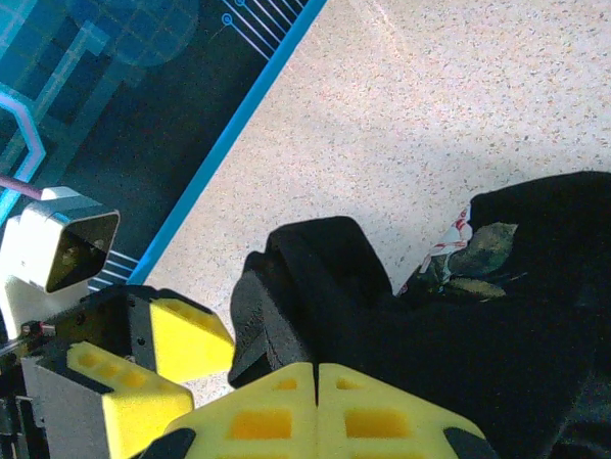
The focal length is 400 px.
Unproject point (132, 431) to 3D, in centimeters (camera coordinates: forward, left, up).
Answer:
(17.0, 7.4, -8.7)

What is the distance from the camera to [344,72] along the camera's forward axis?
1.729 ft

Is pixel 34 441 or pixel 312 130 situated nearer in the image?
pixel 34 441

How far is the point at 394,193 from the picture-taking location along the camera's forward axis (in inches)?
15.24

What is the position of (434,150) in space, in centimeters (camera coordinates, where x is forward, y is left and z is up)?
(37.8, -12.3, 7.4)

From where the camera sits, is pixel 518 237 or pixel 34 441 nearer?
pixel 34 441

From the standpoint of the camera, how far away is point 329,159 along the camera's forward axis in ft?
1.55

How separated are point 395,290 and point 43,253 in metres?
0.26

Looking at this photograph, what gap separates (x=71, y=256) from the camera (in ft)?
0.67

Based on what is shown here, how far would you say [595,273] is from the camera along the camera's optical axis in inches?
7.93

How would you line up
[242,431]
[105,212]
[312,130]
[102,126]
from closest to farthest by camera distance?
[242,431] → [105,212] → [312,130] → [102,126]

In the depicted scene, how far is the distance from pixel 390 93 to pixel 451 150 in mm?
124

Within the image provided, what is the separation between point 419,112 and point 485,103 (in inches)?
2.69

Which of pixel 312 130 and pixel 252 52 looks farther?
pixel 252 52

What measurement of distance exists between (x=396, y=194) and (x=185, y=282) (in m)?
0.33

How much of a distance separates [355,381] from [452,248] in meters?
0.20

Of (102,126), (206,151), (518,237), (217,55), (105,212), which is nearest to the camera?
(105,212)

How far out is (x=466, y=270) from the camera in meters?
0.25

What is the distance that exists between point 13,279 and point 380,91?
0.40m

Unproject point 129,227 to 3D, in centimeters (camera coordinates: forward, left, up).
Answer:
(68.4, 30.0, 0.3)

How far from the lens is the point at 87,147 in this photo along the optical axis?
0.60 metres

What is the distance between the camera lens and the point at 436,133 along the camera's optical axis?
38.4cm

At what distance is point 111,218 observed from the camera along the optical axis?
0.718ft
